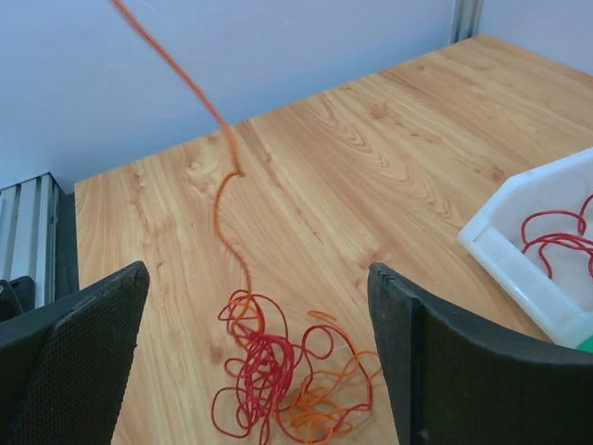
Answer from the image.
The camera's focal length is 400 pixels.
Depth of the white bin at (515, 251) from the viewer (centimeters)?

32.3 centimeters

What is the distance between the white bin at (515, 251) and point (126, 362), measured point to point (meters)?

0.302 meters

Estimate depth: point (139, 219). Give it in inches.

18.7 inches

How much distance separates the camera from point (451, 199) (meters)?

0.432 meters

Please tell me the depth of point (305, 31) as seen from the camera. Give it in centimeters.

59.7 centimeters

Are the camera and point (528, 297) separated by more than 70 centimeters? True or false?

false

